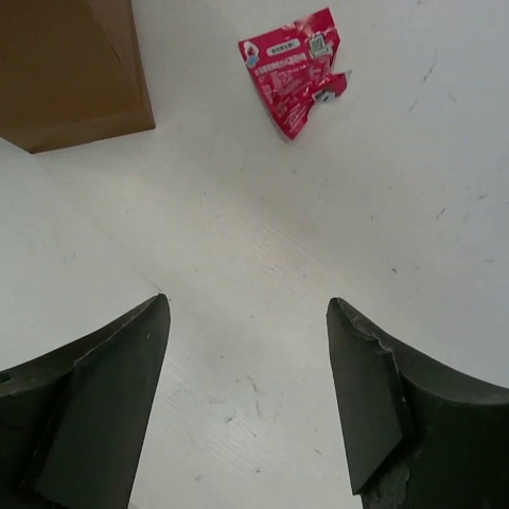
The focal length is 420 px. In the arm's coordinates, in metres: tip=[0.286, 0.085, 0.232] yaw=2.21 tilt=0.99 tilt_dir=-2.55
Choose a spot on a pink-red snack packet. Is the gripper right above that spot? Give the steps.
Pink-red snack packet: pixel (290, 58)
Spot straight below the gripper: (239, 304)
Error right in the image: about 0.041 m
Error up in the image: about 0.223 m
Image right, in the arm's axes = (cos(yaw), sin(yaw)) = (cos(2.21), sin(2.21)) = (-0.597, 0.803)
Image up, in the arm's axes = (-sin(yaw), cos(yaw)) = (-0.803, -0.597)
Move = error right * image right + error up * image up = 0.041 * (-0.597, 0.803) + 0.223 * (-0.803, -0.597) = (-0.204, -0.100) m
New position = tip + move = (0.286, 0.085) + (-0.204, -0.100) = (0.082, -0.015) m
Distance to move = sqrt((-0.204)^2 + (-0.100)^2) = 0.227 m
Lined up (within 0.02 m)? 0.227 >= 0.02, so no
